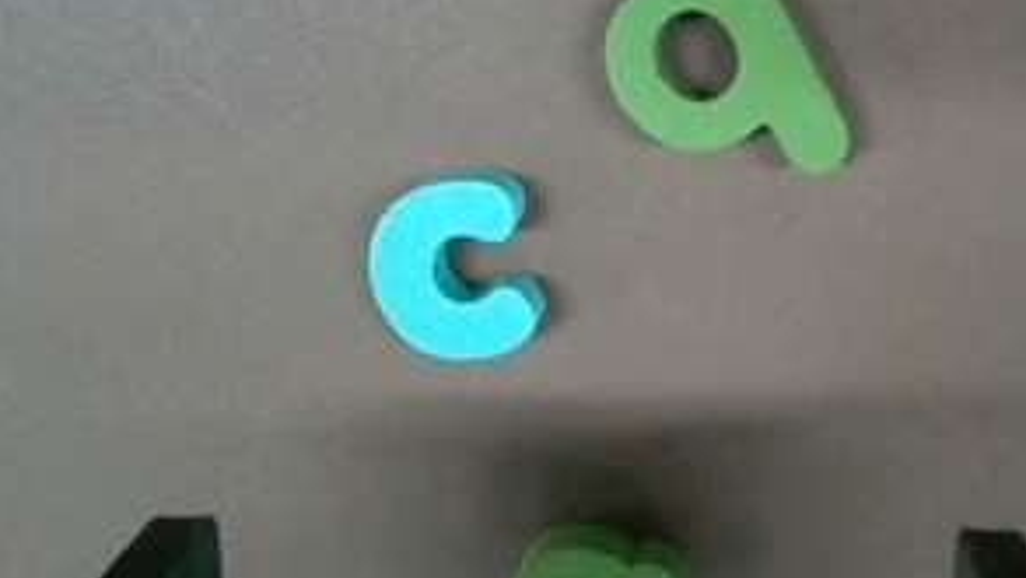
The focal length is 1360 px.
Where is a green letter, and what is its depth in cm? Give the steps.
Location: (775, 92)
Edges: (641, 128), (801, 41)
Size in the image = √((801 - 641)² + (128 - 41)²) = 182 px
True size ≈ 2.4 cm
Depth = focal length × true size / size in the image = 1360 × 2.4 / 182 = 17.9 cm
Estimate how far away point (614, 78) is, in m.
0.177
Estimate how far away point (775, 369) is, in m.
0.189
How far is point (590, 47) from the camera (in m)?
0.185
